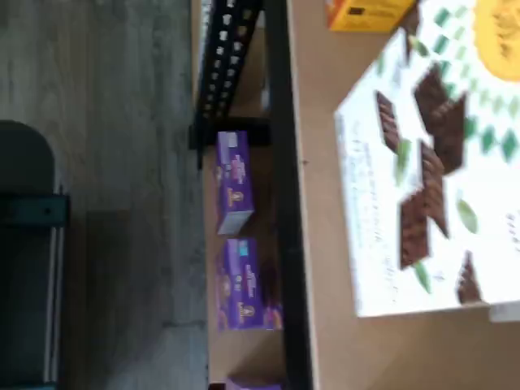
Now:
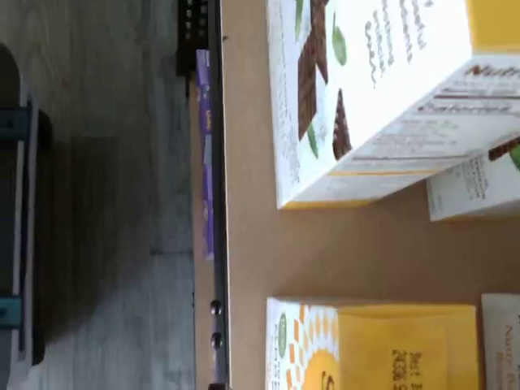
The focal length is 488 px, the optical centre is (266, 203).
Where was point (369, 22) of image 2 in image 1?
[511, 214]
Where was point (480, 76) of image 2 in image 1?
out of view
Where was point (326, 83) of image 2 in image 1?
[446, 238]
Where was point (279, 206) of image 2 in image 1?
[359, 314]
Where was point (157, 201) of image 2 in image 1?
[169, 272]
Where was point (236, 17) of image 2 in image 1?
[312, 144]
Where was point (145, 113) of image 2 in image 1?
[158, 186]
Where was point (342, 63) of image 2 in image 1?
[472, 231]
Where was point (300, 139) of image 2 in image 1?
[401, 269]
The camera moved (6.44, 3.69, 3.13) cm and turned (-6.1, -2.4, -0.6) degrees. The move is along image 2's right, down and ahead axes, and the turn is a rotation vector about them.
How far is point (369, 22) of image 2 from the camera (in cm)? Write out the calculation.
Same point in image 1: (511, 214)
Lens distortion: small
Corrected for the turn = (511, 214) rotated by (6.1, 2.4, 0.6) degrees = (538, 164)
Parallax in x = 538 − 369 = 169 px
Pixels from centre = 538 − 266 = 272 px
Depth = (focal length × move right − pixels from centre × move ahead) / parallax = (488 × 6.44 − 272 × 3.13) / 169 = (3142.72 − 851.36) / 169 = 2291.36 / 169 = 13.6 cm
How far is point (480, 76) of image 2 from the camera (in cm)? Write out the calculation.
Same point in image 1: out of view, so can't triangulate
Estimated depth ≈ 10.4 cm
